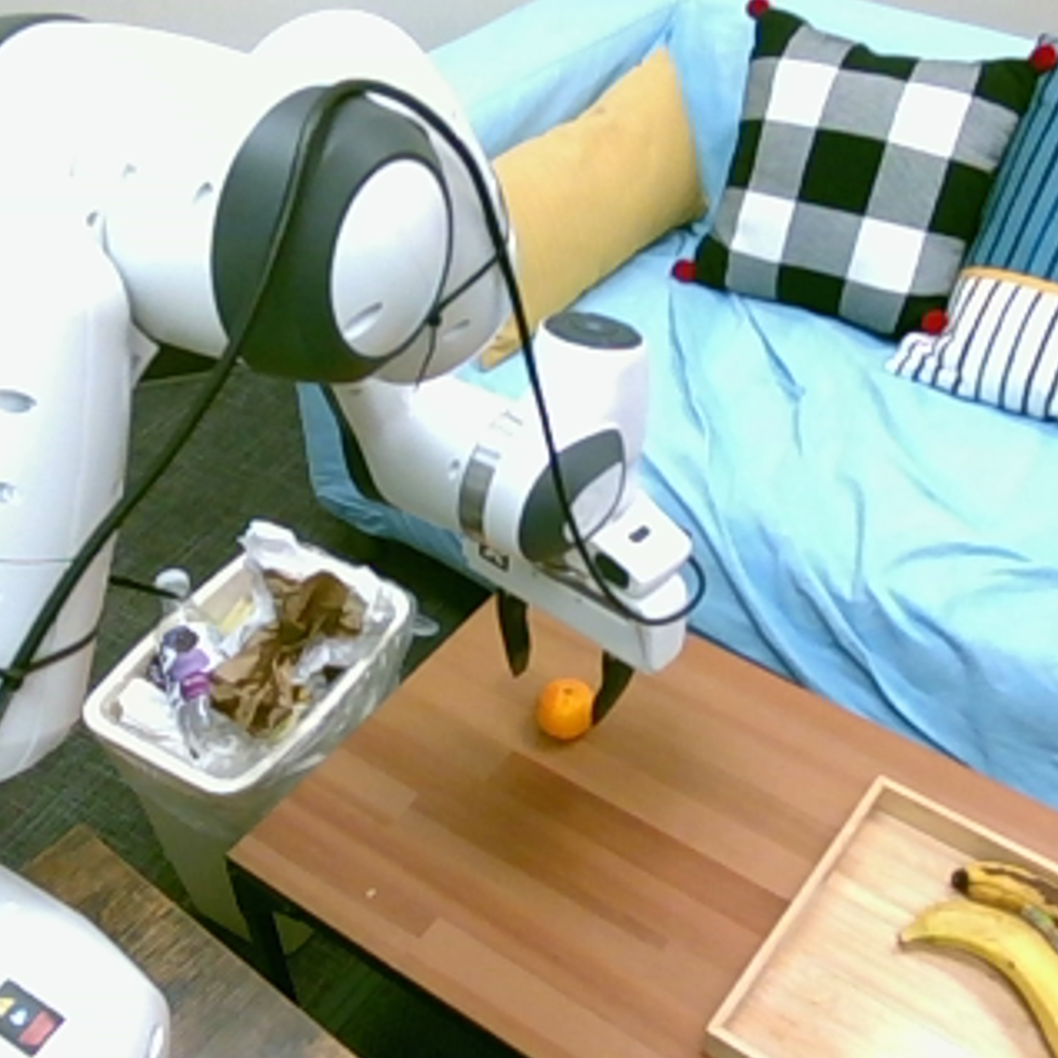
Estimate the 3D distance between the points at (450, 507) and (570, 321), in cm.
15.3
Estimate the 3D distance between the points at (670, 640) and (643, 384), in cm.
20.1
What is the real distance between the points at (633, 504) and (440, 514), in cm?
16.6
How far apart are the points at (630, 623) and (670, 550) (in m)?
0.067
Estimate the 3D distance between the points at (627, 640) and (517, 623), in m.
0.127
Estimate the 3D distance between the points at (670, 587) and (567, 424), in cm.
18.0
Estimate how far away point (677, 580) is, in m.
0.996
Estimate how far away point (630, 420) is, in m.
0.914
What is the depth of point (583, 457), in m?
0.858
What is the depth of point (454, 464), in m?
0.867
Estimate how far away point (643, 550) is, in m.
0.970
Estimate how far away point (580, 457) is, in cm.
85.7
